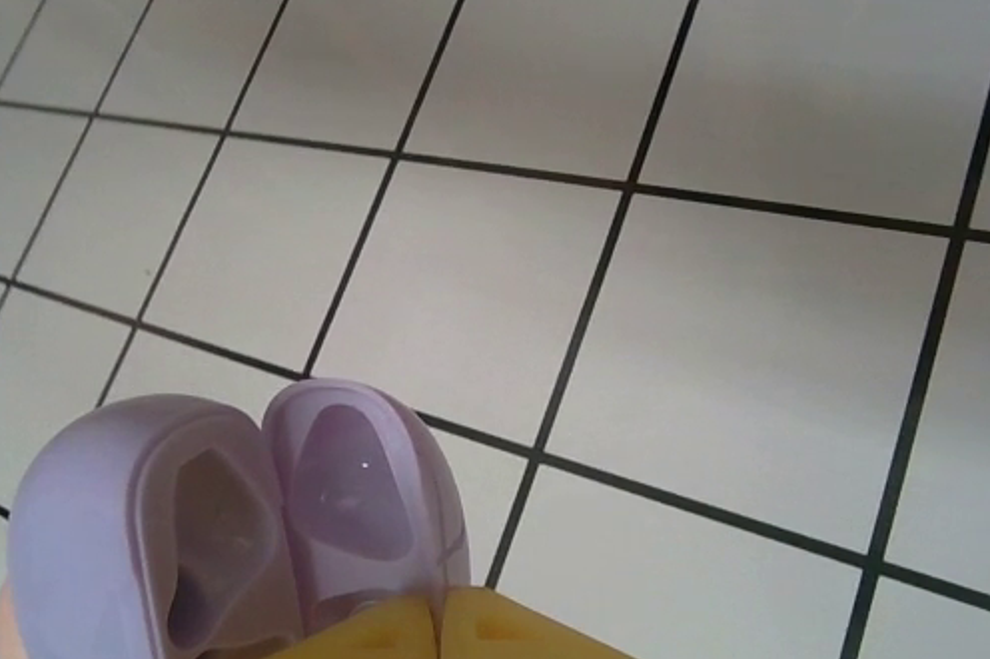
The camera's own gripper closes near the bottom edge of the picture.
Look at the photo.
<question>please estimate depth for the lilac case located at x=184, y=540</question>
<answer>8.5 cm</answer>
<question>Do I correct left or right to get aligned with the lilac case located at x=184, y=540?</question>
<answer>left</answer>
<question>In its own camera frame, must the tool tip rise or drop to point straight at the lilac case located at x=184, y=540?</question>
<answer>up</answer>
